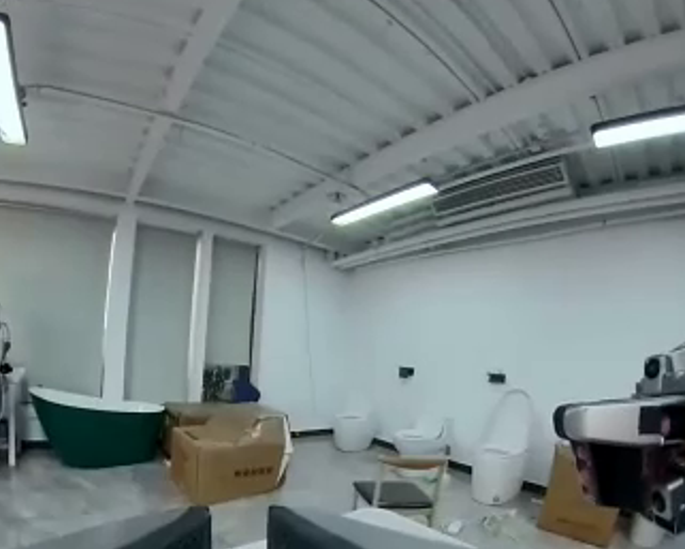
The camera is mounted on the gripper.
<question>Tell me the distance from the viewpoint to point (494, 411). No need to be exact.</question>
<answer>324 cm</answer>
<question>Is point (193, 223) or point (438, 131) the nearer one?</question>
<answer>point (438, 131)</answer>
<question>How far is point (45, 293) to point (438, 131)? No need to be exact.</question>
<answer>391 cm</answer>
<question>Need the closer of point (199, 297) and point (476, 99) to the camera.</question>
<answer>point (476, 99)</answer>
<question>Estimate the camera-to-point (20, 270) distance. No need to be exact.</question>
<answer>226 cm</answer>
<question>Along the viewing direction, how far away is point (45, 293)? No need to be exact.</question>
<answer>241 cm</answer>
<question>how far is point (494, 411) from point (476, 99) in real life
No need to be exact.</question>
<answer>281 cm</answer>
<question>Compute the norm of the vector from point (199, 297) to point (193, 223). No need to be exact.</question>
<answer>96 cm</answer>
